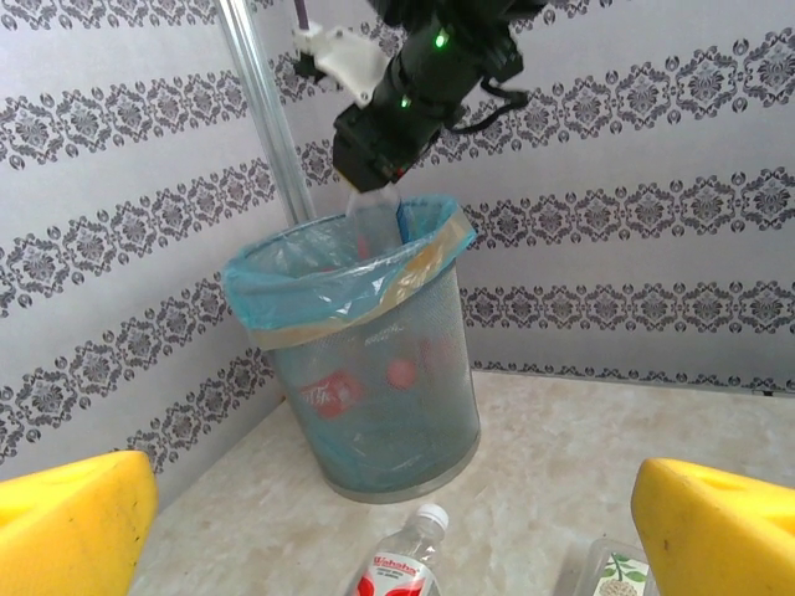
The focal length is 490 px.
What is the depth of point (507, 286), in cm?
73.5
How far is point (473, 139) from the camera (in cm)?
65.7
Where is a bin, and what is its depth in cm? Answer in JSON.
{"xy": [363, 338], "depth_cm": 45.2}
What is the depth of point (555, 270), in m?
0.686
